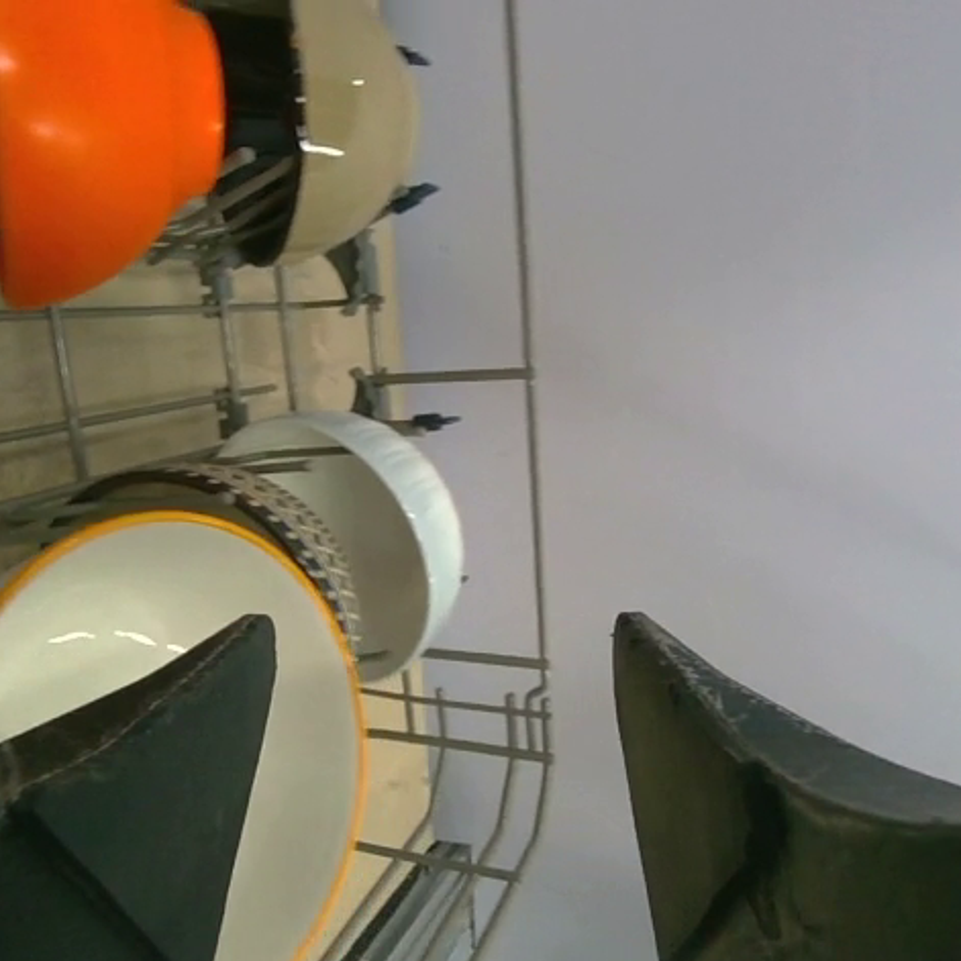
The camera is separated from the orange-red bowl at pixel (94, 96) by 6.9 inches.
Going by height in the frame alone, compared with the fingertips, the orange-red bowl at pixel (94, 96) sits higher.
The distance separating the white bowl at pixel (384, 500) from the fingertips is 6.2 inches.
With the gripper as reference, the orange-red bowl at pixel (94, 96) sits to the left.
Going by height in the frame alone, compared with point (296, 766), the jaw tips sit higher.
